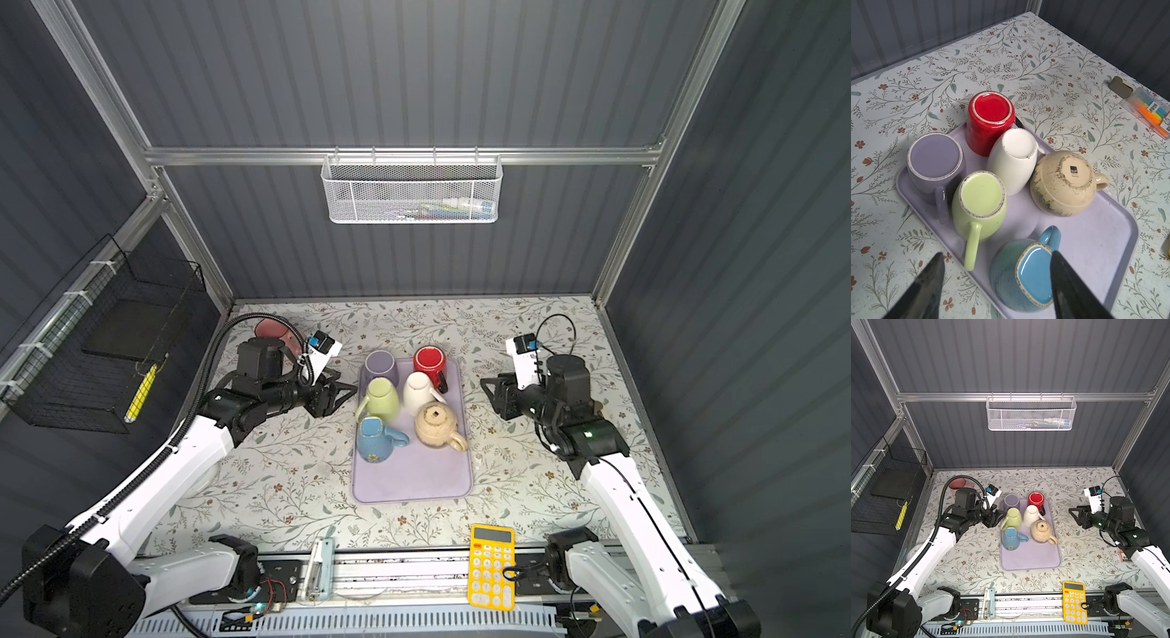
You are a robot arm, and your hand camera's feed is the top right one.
end effector to the blue mug seen at (x=1026, y=273) axial	2 inches
gripper line to the blue mug seen at (x=1026, y=273), vertical (wrist cam)	4 inches down
L/R of the blue mug seen at (x=1026, y=273) w.r.t. gripper	right
